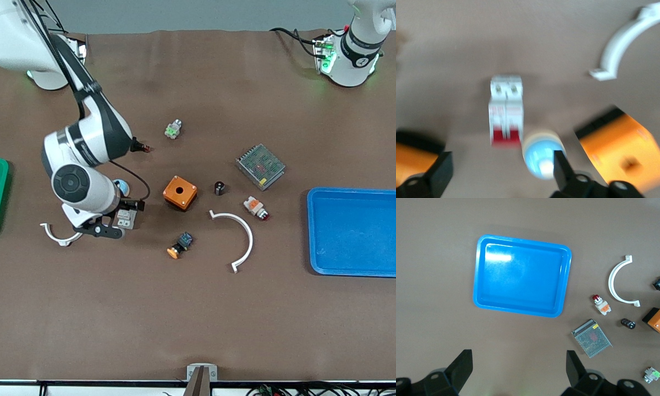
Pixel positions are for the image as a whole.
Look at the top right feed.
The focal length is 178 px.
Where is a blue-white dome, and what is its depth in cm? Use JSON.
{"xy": [543, 153], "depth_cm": 23.8}
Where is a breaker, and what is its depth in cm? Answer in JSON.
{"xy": [506, 115], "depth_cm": 19.1}
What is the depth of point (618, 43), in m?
0.211
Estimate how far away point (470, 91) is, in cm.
24.9
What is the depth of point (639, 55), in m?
0.233
